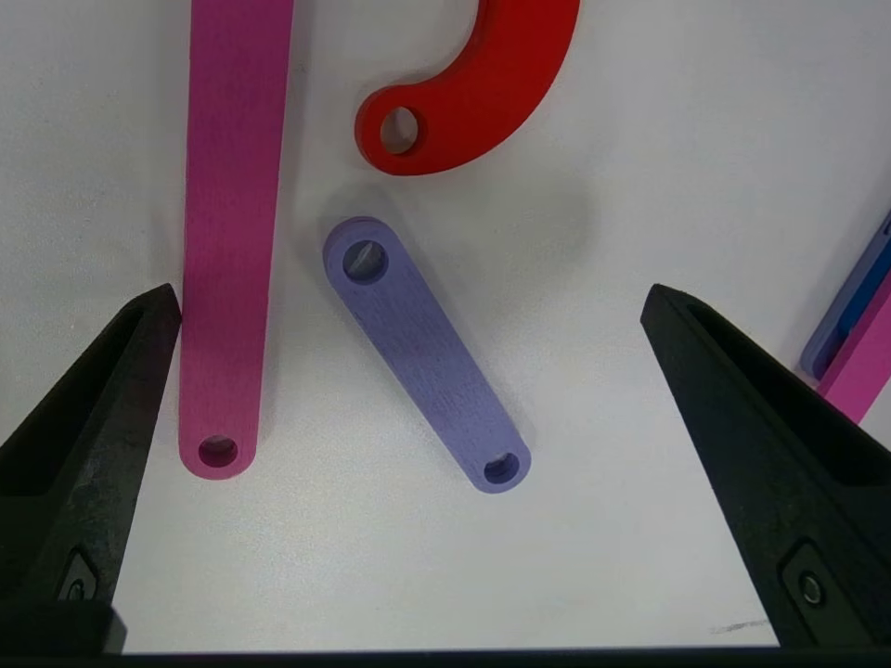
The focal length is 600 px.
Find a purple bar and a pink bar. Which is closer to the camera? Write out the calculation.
Purple bar: pixel (426, 353), depth ≈ 14.3 cm
Pink bar: pixel (226, 232), depth ≈ 12.3 cm
Depths: 12.3 < 14.3
Answer: pink bar
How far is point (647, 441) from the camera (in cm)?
17.9
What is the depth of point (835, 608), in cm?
7.4
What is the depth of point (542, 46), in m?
0.121
